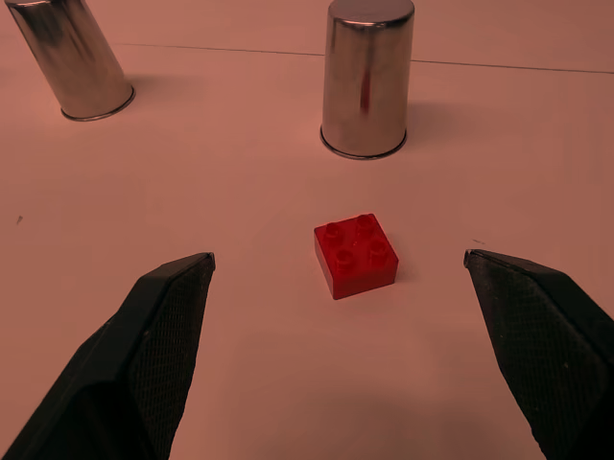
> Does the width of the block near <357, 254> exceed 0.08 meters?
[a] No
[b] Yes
[a]
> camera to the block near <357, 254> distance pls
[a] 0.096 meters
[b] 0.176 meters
[b]
